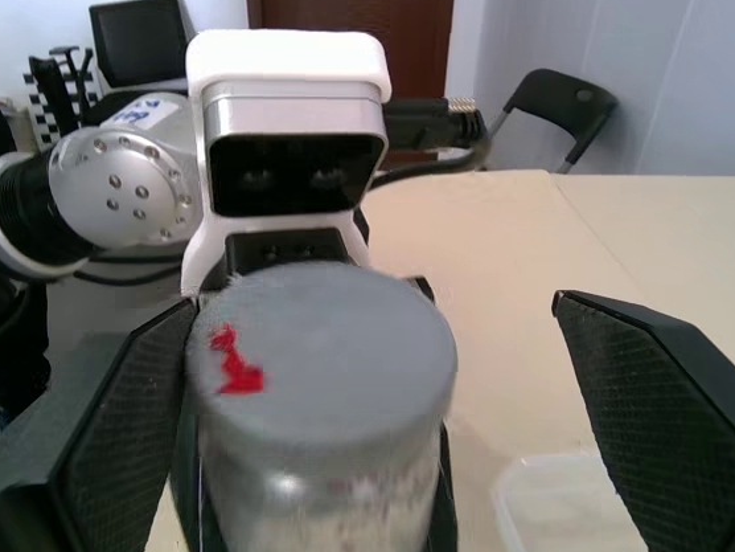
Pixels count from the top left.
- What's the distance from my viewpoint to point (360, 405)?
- approximately 75mm
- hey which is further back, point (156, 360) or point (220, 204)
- point (220, 204)
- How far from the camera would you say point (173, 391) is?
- approximately 80mm
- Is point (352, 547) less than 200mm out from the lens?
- yes
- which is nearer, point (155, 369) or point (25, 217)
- point (155, 369)
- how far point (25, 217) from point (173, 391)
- approximately 199mm
